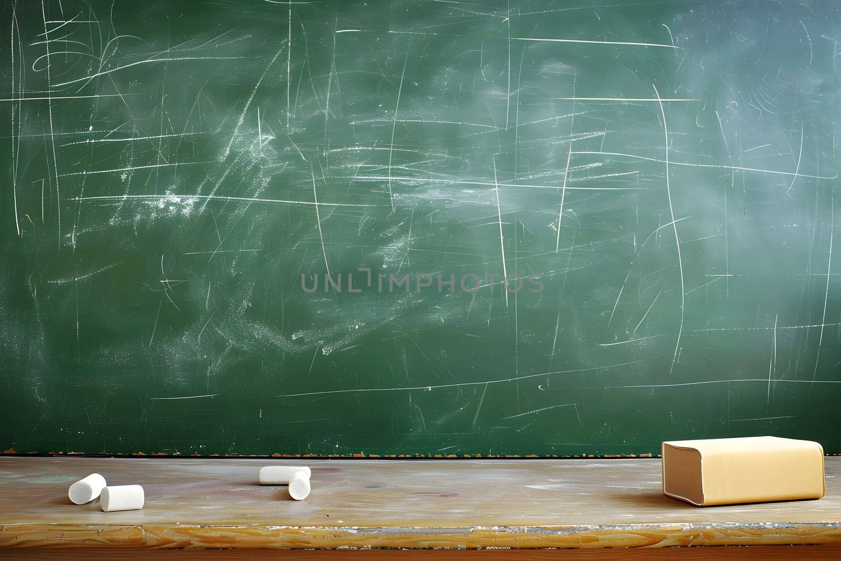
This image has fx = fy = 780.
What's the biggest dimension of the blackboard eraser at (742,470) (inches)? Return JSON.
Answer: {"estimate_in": 5.1}
